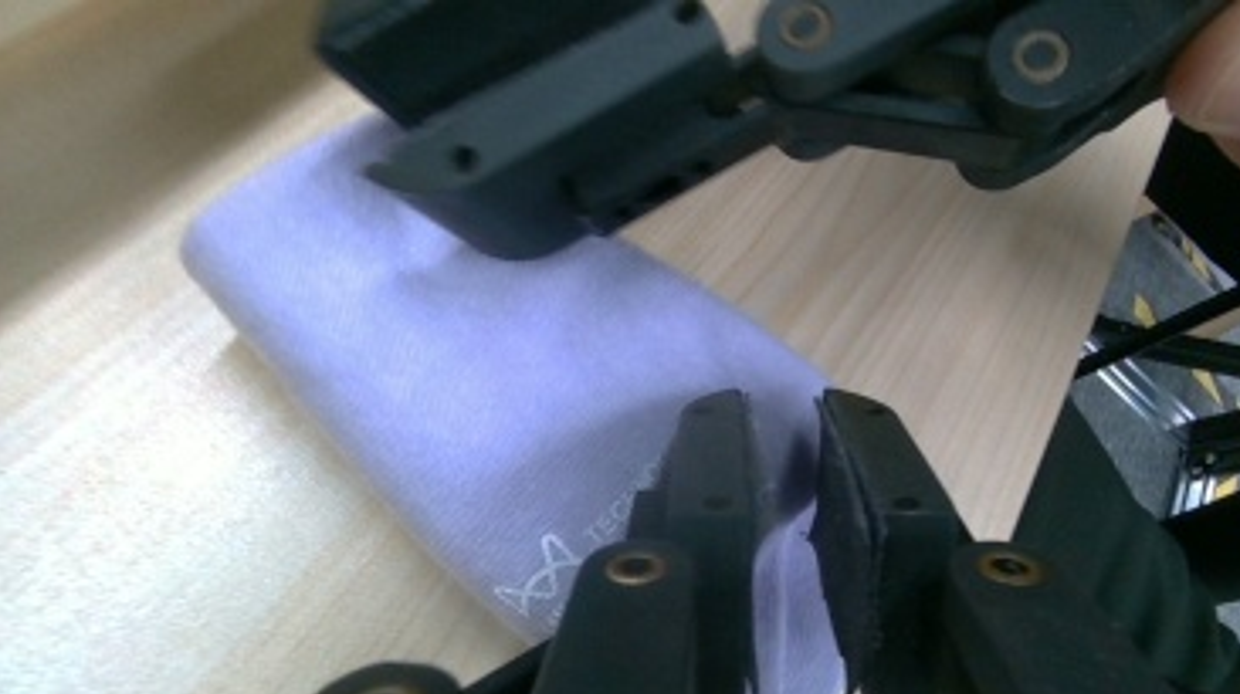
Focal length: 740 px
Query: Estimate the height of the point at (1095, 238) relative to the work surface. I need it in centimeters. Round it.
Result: approximately 0 centimeters
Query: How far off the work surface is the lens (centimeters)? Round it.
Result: approximately 12 centimeters
